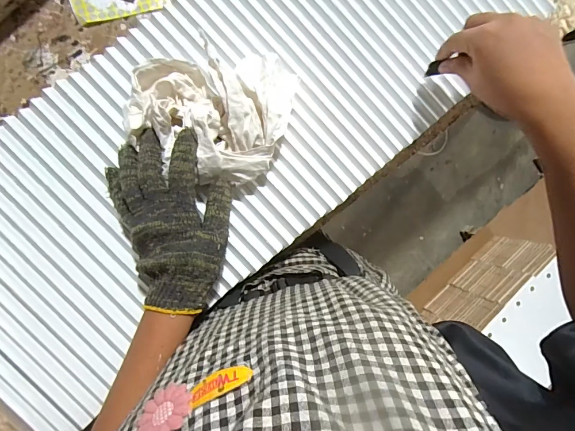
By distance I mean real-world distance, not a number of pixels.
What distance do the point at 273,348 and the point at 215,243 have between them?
5.65 inches

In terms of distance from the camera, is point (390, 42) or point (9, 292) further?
point (390, 42)

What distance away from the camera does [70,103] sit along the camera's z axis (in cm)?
37.1

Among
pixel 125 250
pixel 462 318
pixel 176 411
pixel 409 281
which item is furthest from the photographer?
pixel 409 281

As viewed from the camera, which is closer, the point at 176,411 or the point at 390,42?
the point at 176,411

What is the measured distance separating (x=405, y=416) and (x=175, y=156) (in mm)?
276

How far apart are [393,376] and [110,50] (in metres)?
0.406

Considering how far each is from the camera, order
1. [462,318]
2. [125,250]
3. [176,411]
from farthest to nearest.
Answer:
[462,318] → [125,250] → [176,411]

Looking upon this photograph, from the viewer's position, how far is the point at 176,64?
1.202 ft

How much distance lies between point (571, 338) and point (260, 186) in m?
0.318

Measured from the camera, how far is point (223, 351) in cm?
26.2

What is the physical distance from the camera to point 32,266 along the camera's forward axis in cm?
36.8

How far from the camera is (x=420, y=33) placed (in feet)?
1.388

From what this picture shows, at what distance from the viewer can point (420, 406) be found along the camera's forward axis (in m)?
0.184

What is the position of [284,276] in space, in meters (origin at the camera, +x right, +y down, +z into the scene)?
(-0.004, 0.073, 0.420)

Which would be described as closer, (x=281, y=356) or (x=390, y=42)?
(x=281, y=356)

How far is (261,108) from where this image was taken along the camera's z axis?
356mm

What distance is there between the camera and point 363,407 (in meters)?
0.187

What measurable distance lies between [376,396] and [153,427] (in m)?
0.131

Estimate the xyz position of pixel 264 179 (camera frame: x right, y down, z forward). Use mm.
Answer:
(-26, -42, 403)

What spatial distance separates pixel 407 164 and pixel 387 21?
3.157 feet

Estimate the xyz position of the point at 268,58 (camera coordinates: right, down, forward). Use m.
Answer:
(-0.018, -0.154, 0.347)

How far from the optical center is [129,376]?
1.096 ft
